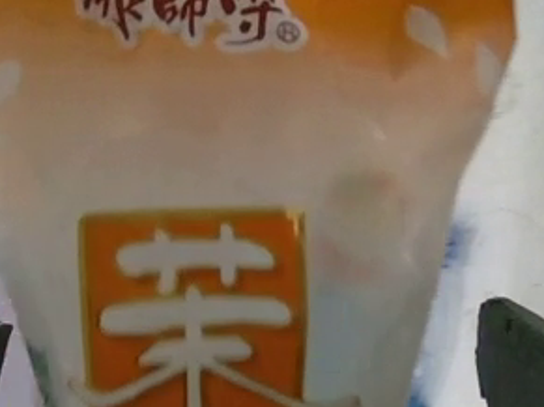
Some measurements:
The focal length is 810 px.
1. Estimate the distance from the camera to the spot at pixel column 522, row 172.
That's 15.1 inches.
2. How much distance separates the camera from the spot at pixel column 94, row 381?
Depth: 2.9 inches.
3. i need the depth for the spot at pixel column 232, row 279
2.9 inches, roughly.
